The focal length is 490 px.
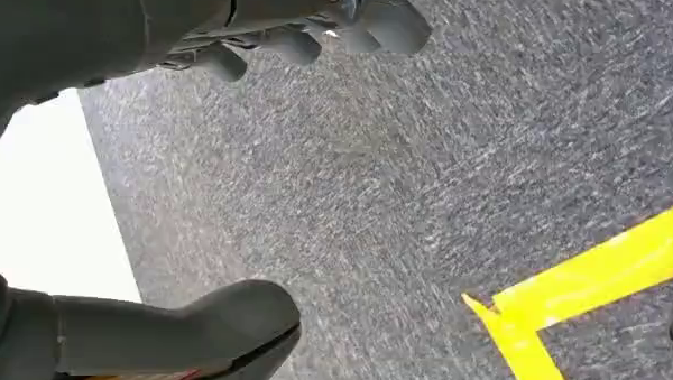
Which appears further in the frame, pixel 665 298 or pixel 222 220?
pixel 222 220

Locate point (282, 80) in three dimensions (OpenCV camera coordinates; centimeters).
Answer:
(-11.4, -22.8, 99.4)

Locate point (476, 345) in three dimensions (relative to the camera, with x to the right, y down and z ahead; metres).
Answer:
(0.204, 0.230, 0.757)

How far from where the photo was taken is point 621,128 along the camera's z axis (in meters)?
0.591

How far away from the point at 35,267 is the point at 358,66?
4.371 ft

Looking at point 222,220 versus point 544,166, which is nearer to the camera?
point 544,166

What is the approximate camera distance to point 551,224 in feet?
2.163

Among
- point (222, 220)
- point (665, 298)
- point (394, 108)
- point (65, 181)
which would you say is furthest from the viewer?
point (65, 181)

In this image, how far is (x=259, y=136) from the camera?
1.068 meters

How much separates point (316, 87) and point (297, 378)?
613 millimetres

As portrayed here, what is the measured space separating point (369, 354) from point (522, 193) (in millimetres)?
416

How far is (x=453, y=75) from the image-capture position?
0.728 meters

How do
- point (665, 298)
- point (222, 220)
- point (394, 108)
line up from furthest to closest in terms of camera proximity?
point (222, 220)
point (394, 108)
point (665, 298)

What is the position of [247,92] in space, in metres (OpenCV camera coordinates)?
(-0.203, -0.222, 1.083)

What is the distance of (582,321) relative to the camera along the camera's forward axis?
0.648 m

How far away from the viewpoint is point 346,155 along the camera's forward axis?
0.894m

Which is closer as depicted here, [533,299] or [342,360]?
[533,299]

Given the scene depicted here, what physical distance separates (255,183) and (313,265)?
24.0 centimetres

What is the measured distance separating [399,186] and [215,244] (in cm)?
60.6

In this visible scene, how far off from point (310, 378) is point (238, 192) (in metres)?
0.439

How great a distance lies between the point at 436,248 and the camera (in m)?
0.783

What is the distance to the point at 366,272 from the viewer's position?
2.930 ft

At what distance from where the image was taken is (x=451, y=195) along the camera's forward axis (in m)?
0.756
